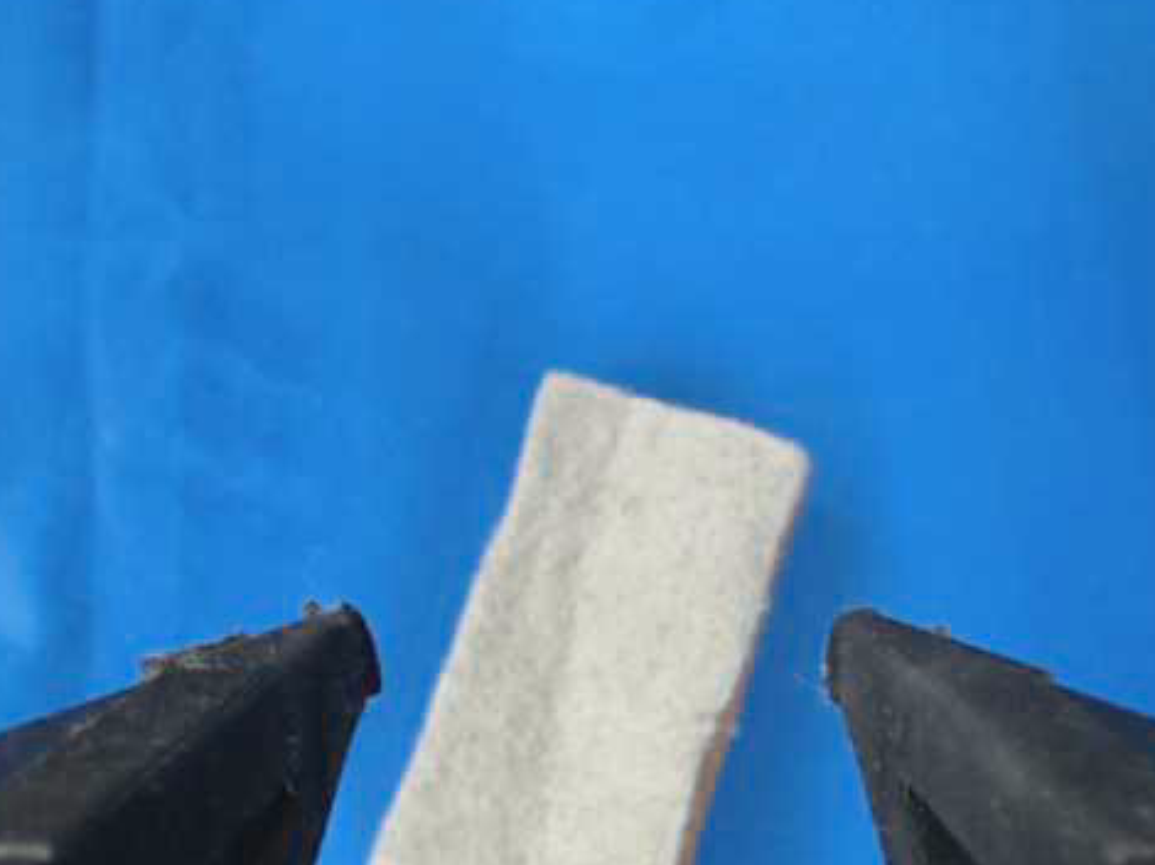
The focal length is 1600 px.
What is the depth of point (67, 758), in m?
0.099
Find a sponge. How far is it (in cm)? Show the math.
Location: (546, 814)
Opposite edges: (455, 634), (736, 714)
Apparent size = sqrt((736 - 455)^2 + (714 - 634)^2) = 292 px
Physical size ≈ 5.6 cm
Depth = focal length * physical size / apparent size = 1600 * 5.6 / 292 = 30.7 cm
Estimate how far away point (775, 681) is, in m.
0.327
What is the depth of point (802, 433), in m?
0.344
